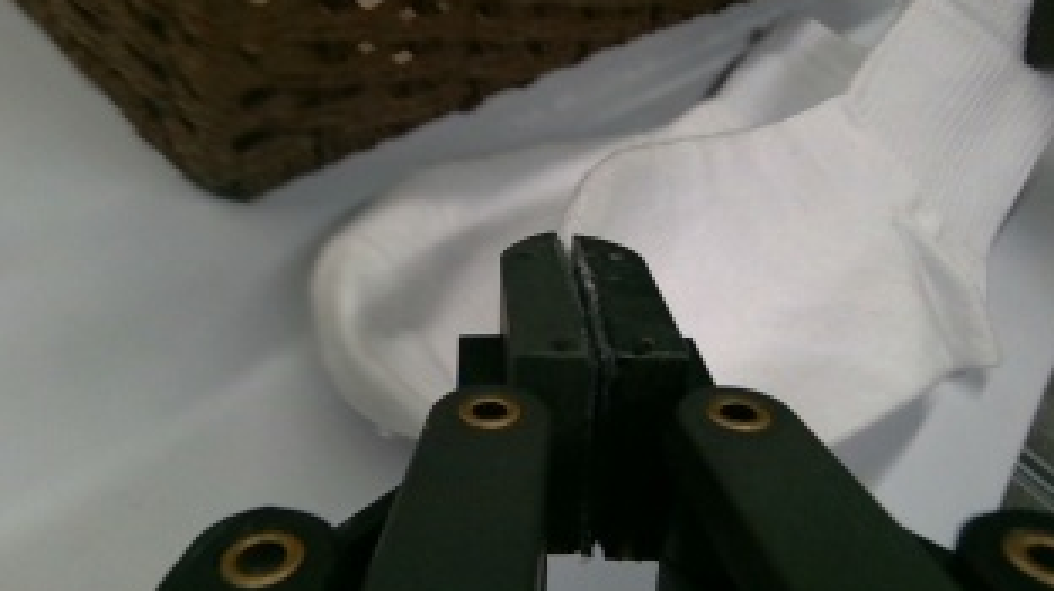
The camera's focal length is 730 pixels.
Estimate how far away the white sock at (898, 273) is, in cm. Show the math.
Actual span ≈ 8.6 cm
Edge pixels: (802, 113), (957, 371)
Span in the image = √((957 - 802)² + (371 - 113)²) = 301 px
Depth = focal length · actual span / span in the image = 730 · 8.6 / 301 = 20.9 cm
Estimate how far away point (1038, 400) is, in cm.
21.4
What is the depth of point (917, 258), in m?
0.21
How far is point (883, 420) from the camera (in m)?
0.19
